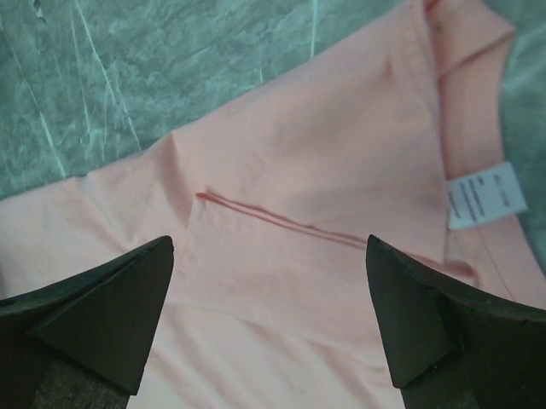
To get my fingers lined up with the white label, which way and how far do I move sideways?
A: left by 11 cm
B: right by 11 cm
B: right by 11 cm

Distance from the jaw tips to the white label along the approach axis? (in cm) A rough figure will do.
3 cm

